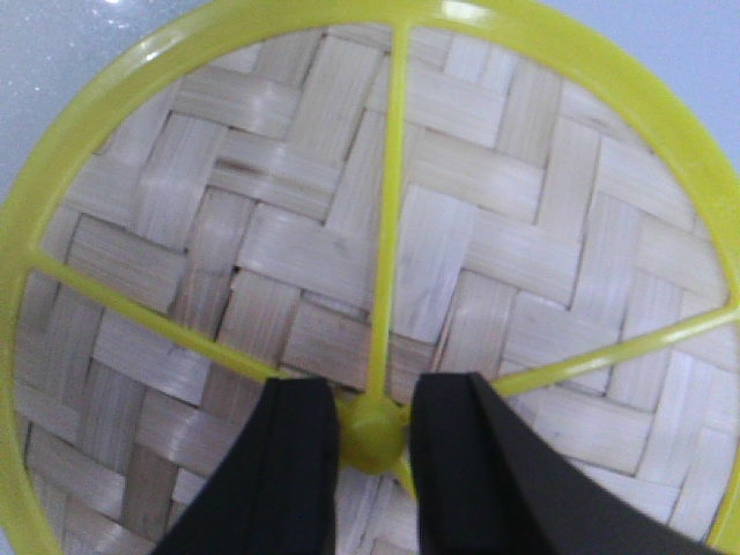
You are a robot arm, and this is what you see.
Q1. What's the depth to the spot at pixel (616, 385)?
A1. Depth: 14 centimeters.

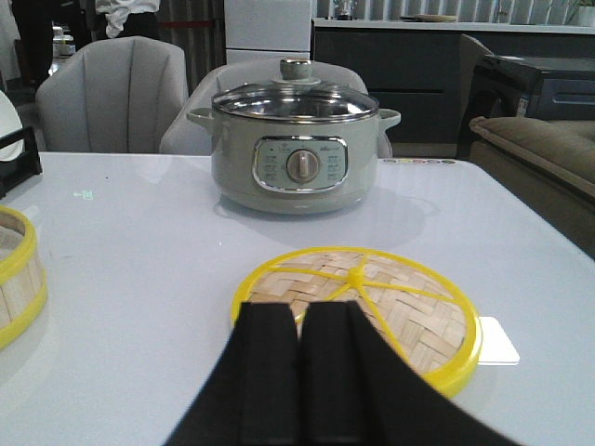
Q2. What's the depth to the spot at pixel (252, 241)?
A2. Depth: 56 centimeters.

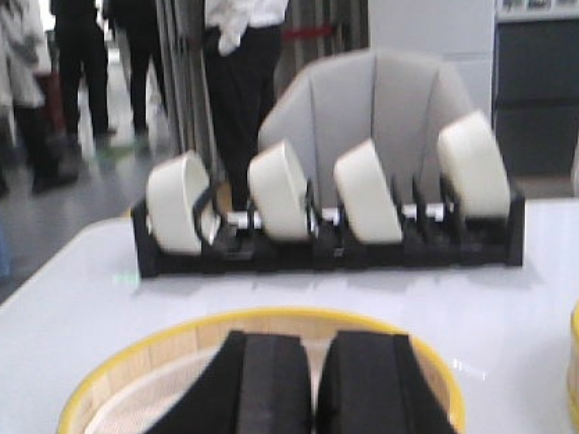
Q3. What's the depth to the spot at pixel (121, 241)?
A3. Depth: 86 centimeters.

